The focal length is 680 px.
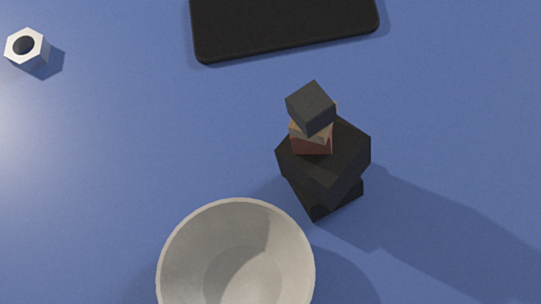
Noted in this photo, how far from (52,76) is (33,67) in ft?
0.062

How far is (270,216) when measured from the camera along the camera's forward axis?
48.5 centimetres

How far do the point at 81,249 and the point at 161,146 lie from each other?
0.326 feet

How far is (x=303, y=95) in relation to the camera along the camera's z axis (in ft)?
1.299

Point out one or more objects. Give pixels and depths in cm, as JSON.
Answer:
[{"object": "cube", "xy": [328, 169], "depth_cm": 43.9}, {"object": "nut", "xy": [23, 42], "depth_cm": 59.6}, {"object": "bowl", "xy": [235, 275], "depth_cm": 49.4}]

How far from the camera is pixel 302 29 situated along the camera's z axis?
1.854 feet

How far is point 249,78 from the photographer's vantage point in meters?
0.562

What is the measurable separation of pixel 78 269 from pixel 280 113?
0.195m

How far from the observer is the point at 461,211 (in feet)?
1.627

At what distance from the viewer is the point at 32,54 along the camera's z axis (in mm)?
579

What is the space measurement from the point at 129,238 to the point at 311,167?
16.5 centimetres

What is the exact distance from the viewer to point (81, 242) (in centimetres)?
52.4

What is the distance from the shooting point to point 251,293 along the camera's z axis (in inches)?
19.20

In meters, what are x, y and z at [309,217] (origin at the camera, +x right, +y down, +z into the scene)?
(0.029, 0.048, 0.503)

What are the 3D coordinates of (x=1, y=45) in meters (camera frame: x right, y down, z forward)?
(-0.241, -0.096, 0.608)
